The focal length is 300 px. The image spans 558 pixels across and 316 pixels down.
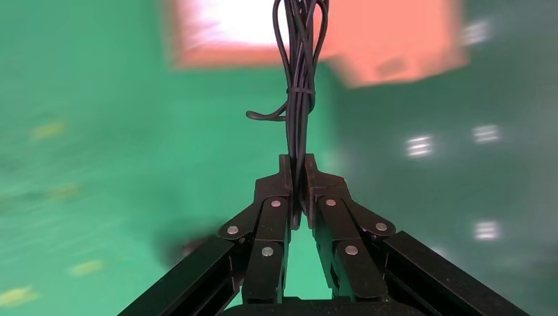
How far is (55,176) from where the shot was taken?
0.959 ft

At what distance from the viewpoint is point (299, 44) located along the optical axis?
13.5cm

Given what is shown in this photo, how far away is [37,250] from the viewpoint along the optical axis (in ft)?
0.941

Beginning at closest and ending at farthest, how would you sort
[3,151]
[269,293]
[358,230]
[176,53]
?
[269,293]
[358,230]
[3,151]
[176,53]

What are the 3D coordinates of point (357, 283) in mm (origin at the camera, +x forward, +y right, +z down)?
(76, 20, 32)

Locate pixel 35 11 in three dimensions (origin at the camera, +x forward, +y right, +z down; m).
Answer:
(0.284, -0.230, -0.138)

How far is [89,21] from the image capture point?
0.307 metres

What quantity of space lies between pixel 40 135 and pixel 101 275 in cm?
15.3

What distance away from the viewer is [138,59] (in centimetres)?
33.2

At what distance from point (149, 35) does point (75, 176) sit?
0.170 metres

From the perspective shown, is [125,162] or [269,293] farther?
[125,162]

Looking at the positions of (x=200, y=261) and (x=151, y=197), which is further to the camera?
(x=151, y=197)

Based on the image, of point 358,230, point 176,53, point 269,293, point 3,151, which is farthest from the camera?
point 176,53

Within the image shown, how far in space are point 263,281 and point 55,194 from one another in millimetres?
303

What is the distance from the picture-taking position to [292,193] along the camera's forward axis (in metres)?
0.127

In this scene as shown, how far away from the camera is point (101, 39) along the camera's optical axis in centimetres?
31.3

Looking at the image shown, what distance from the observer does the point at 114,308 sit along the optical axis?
0.321 metres

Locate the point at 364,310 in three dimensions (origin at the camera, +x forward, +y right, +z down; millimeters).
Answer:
(65, 19, 33)

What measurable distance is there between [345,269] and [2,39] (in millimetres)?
356

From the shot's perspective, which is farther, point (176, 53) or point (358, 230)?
point (176, 53)

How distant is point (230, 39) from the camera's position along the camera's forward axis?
37.0cm

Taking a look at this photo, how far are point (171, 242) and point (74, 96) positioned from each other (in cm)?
18.7

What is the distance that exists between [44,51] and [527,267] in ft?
2.571
